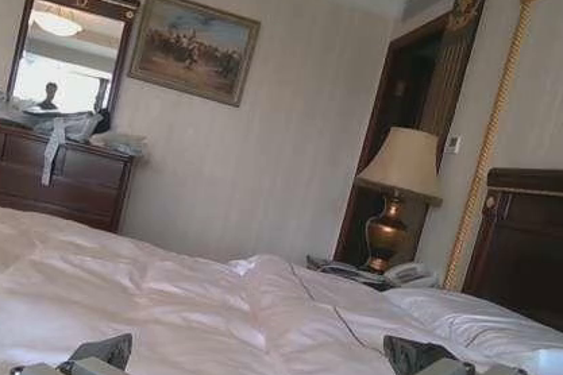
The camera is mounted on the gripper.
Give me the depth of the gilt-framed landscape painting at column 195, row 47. 370.5 centimetres
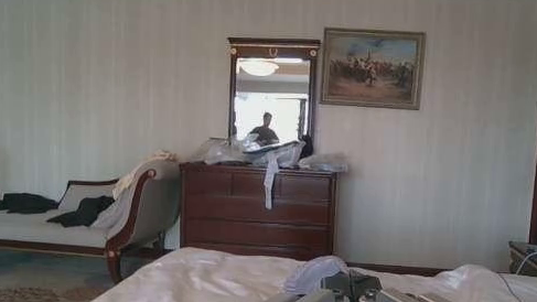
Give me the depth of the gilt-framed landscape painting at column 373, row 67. 350.8 centimetres
